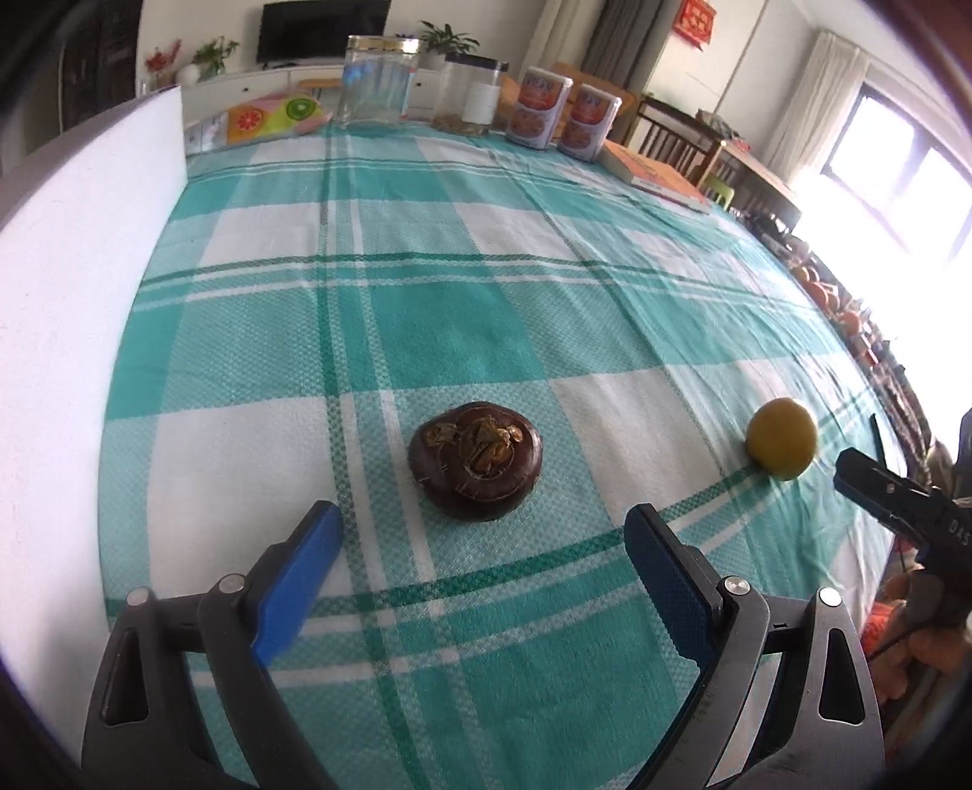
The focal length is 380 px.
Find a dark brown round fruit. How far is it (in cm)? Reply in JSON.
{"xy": [477, 456], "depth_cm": 11.8}
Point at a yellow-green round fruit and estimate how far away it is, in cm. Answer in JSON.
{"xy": [781, 434], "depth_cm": 16.1}
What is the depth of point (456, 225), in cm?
24.0
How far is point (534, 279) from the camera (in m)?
0.221
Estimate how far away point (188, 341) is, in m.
0.135
